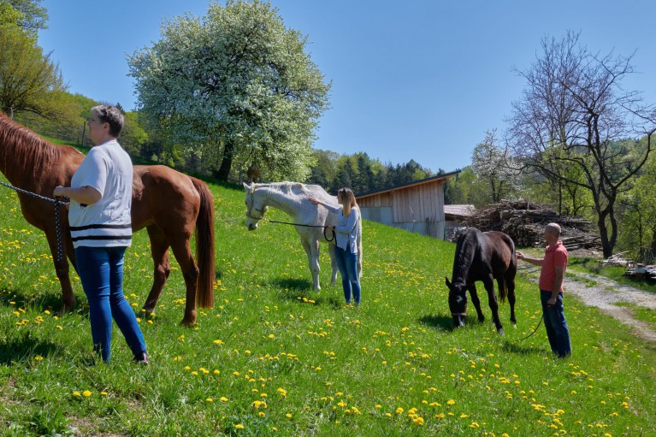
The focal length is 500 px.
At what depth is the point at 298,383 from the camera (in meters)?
5.50

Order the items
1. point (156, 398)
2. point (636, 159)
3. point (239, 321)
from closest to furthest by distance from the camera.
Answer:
point (156, 398) → point (239, 321) → point (636, 159)

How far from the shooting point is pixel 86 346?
15.8 ft

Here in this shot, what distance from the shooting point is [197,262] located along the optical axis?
676 centimetres

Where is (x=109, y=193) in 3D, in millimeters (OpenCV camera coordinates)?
(-1946, -222, 4278)

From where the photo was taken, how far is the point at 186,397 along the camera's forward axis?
4.40 m

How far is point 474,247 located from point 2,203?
11.4 metres

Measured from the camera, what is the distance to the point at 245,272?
36.4ft

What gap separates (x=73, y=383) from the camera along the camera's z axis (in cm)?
411

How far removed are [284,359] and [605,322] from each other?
1497 centimetres

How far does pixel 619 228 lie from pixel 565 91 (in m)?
23.0

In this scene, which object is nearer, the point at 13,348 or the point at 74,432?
the point at 74,432

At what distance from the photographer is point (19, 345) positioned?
4.49 m

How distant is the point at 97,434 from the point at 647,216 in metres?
56.6

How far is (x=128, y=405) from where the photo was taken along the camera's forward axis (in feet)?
13.4

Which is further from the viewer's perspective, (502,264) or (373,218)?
(373,218)

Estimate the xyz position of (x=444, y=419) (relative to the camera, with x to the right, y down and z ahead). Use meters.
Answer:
(1.22, 2.15, 5.43)

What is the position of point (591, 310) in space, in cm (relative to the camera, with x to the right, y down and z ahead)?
(987, 350, 2005)

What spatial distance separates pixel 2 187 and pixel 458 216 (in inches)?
1939

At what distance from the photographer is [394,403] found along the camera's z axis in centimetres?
561

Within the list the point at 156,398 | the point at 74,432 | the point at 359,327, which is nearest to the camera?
the point at 74,432

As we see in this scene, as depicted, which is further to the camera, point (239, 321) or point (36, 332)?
point (239, 321)

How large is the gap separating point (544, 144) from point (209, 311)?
42.0 meters
